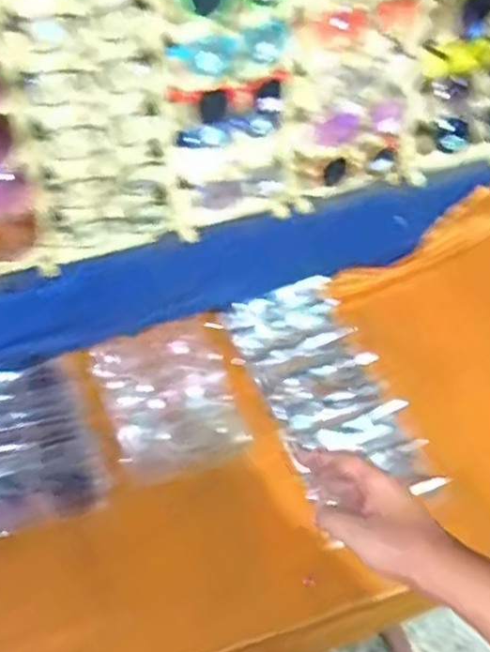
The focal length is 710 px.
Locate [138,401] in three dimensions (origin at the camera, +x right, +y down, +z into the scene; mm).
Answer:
(-134, 94, 881)

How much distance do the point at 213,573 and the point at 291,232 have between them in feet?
1.528

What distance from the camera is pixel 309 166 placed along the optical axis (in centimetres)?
90.7

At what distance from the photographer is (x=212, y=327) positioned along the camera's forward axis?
91.7cm

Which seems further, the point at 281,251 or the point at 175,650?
the point at 281,251

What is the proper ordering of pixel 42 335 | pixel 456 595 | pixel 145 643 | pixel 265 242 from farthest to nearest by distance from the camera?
pixel 265 242, pixel 42 335, pixel 145 643, pixel 456 595

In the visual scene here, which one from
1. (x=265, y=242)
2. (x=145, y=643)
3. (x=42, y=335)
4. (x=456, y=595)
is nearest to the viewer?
(x=456, y=595)

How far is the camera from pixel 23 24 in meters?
0.703

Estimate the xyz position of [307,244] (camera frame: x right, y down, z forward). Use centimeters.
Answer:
(8.5, -11.1, 99.7)

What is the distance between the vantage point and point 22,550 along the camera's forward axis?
75.3 cm

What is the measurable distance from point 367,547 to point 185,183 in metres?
0.510

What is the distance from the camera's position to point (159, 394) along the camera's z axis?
89.0 cm

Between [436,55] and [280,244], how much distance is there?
0.295m

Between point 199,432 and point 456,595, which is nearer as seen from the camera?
point 456,595

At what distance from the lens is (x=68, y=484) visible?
2.580 feet

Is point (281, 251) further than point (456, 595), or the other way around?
point (281, 251)

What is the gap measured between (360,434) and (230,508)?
0.597 ft

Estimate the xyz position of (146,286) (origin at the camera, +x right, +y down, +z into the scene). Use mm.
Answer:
(-131, -52, 951)

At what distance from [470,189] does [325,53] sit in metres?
0.305

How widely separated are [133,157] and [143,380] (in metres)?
0.270

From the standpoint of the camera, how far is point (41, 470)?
78.6 centimetres

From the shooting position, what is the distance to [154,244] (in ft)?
3.070

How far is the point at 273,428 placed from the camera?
83.5 centimetres
